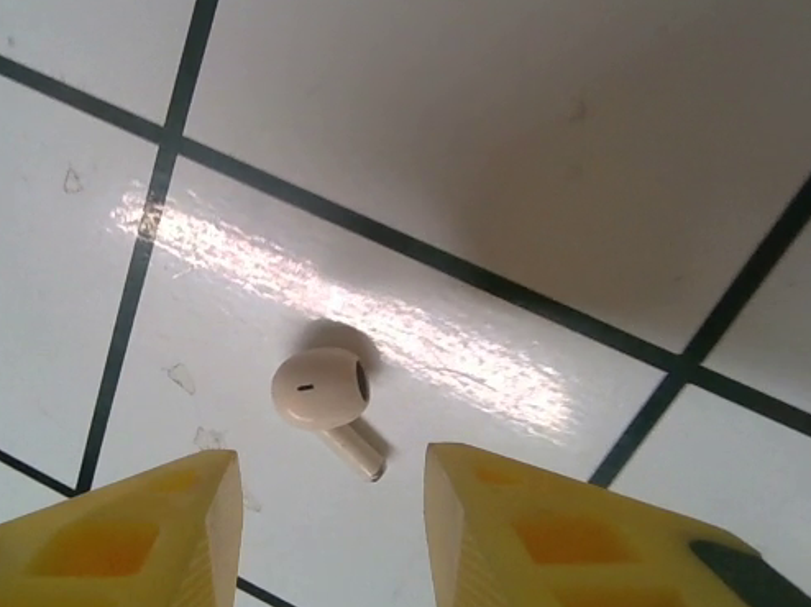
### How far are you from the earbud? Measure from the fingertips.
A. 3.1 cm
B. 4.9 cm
A. 3.1 cm

